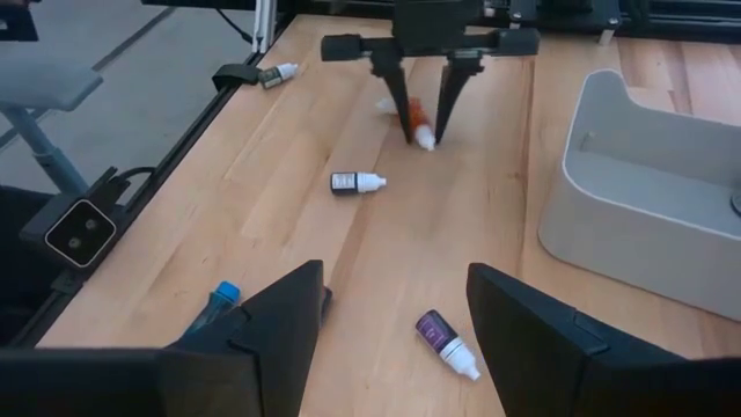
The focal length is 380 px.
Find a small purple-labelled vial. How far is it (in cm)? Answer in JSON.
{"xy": [441, 337], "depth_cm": 24.0}
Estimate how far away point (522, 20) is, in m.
0.457
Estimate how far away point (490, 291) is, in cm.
9.0
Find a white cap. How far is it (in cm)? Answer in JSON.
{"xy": [372, 181], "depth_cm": 32.9}
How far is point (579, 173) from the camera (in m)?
0.330
